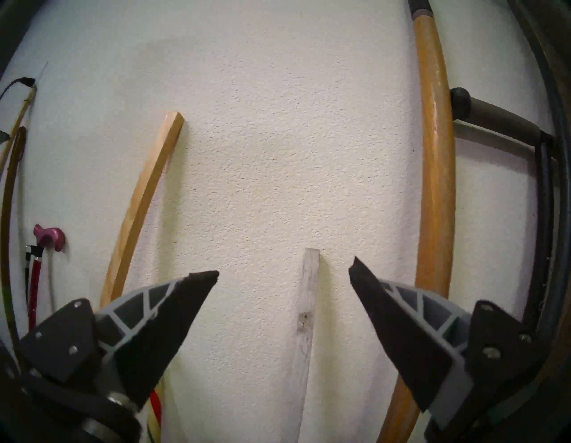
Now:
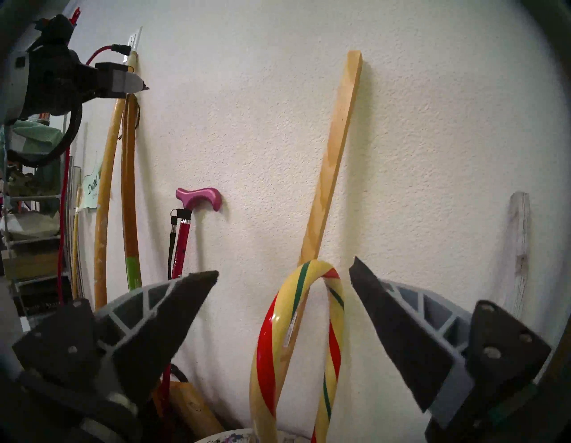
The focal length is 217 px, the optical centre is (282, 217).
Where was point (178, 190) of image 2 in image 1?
[35, 227]
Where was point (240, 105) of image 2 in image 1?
[87, 151]
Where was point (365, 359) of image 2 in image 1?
[188, 405]
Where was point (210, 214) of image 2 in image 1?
[56, 253]
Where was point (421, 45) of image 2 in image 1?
[236, 107]
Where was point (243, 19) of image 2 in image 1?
[108, 70]
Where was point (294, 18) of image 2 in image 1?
[142, 74]
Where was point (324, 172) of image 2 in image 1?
[124, 224]
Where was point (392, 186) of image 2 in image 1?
[197, 239]
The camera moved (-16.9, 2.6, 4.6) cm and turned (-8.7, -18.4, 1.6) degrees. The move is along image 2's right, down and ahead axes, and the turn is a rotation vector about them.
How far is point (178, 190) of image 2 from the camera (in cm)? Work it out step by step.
In image 1: (35, 227)
Lens distortion: too large to triangulate
Depth ≈ 43.5 cm
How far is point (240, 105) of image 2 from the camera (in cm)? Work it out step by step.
In image 1: (87, 151)
Lens distortion: too large to triangulate
Depth ≈ 37.7 cm
